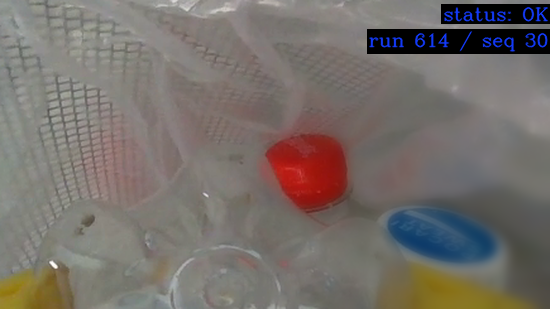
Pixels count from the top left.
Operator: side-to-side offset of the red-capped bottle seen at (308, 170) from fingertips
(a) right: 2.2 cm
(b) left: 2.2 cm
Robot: a
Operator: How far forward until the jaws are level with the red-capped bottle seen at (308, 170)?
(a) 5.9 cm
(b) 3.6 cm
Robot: b
